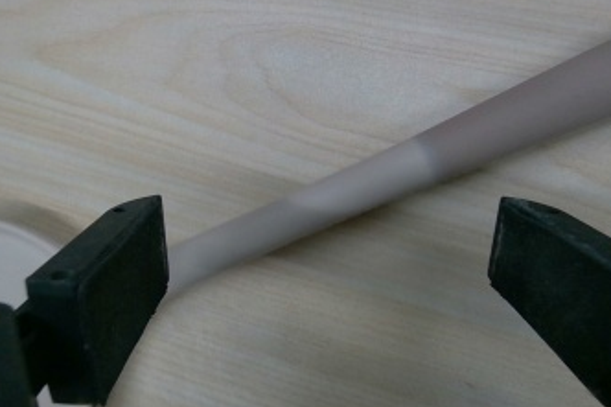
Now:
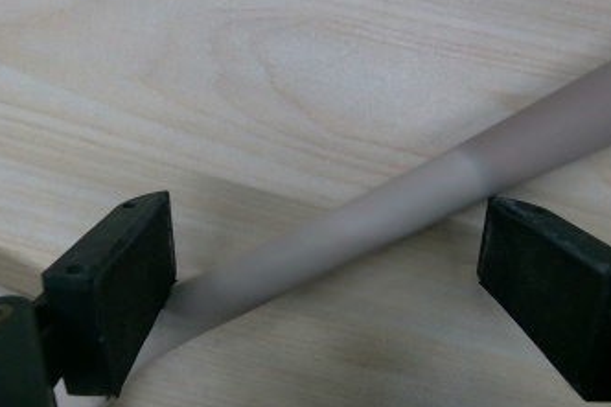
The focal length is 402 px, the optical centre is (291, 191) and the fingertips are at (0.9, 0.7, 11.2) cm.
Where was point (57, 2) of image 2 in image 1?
[105, 24]
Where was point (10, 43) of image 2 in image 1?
[70, 56]
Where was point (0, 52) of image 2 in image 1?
[63, 63]
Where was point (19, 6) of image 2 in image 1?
[78, 28]
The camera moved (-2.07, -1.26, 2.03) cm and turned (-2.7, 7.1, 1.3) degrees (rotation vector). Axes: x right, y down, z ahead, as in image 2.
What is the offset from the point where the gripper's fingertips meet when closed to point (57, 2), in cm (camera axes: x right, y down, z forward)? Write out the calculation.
In image 1: (105, 24)
Lens distortion: small
With the camera's turn undone = (105, 24) rotated by (2.7, -7.1, -1.3) degrees = (31, -6)
Shift in x = 31 - 57 = -26 px
Pixels from centre = 31 - 291 = -260 px
Depth = (focal length × move right - pixels from centre × move ahead) / shift = (402 × (-2.07) - (-260) × 2.03) / (-26) = (-832.14 - (-527.8)) / (-26) = -304.34 / (-26) = 11.7 cm
Right of the camera = (x - centre x) × depth / focal length = (57 - 291) × 11.7 / 402 = -6.8 cm
Down from the camera = (y - centre y) × depth / focal length = (2 - 191) × 11.7 / 402 = -5.5 cm
From the fingertips = (right, down, depth) - fingertips = (-6.8, -5.5, 11.7) - (0.9, 0.7, 11.2) = (-7.7, -6.2, 0.5) cm
Between the fingers? no
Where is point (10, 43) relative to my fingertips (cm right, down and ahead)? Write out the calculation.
In image 1: (70, 56)
Lens distortion: small
With the camera's turn undone = (70, 56) rotated by (2.7, -7.1, -1.3) degrees = (-9, 28)
Shift in x = -9 - 10 = -19 px
Pixels from centre = -9 - 291 = -300 px
Depth = (focal length × move right - pixels from centre × move ahead) / shift = (402 × (-2.07) - (-300) × 2.03) / (-19) = (-832.14 - (-609)) / (-19) = -223.14 / (-19) = 11.7 cm
Right of the camera ≈ -8.3 cm
Down from the camera ≈ -4.4 cm
From the fingertips = (right, down, depth) - fingertips = (-8.3, -4.4, 11.7) - (0.9, 0.7, 11.2) = (-9.2, -5.1, 0.5) cm
Between the fingers? no
